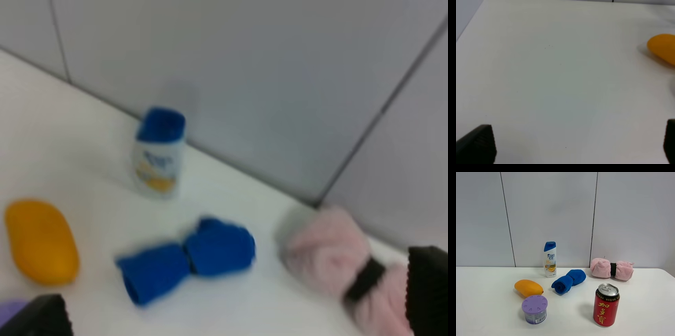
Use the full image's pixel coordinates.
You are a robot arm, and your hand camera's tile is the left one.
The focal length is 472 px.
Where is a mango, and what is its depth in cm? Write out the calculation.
Position in the image: (41, 240)
Opposite edges: (31, 199), (52, 285)
Size in the image = sqrt((52 - 31)^2 + (285 - 199)^2) = 89 px
Actual size: about 9.8 cm
Depth = focal length * actual size / size in the image = 472 * 9.8 / 89 = 52.0 cm
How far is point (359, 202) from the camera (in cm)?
61.6
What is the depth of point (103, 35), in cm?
55.8
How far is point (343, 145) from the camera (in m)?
0.538
